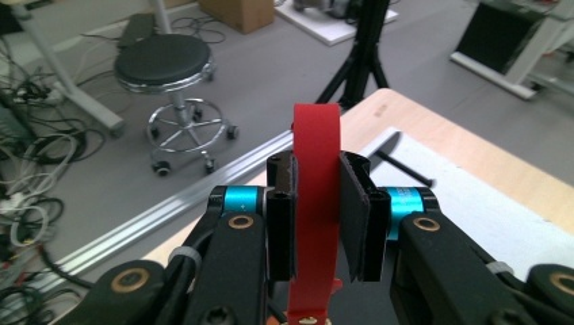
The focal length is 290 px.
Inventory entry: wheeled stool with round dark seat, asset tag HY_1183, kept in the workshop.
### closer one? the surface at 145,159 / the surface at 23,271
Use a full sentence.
Of the surface at 145,159 and the surface at 23,271, the lower depth value goes to the surface at 23,271.

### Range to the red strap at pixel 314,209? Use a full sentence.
The red strap at pixel 314,209 is at a depth of 4.0 inches.

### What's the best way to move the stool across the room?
Roll it gently, avoiding the cables.

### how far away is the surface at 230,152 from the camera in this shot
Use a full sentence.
From the lens, the surface at 230,152 is about 51.2 inches away.

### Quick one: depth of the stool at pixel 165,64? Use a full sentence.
The stool at pixel 165,64 sits 36.2 inches from the camera.

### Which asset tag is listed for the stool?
HY_1183

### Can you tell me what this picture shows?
A black gripper holds a red strip-like object near a wooden table, with a wheeled stool, a cardboard box and tangled cables on the grey floor behind.

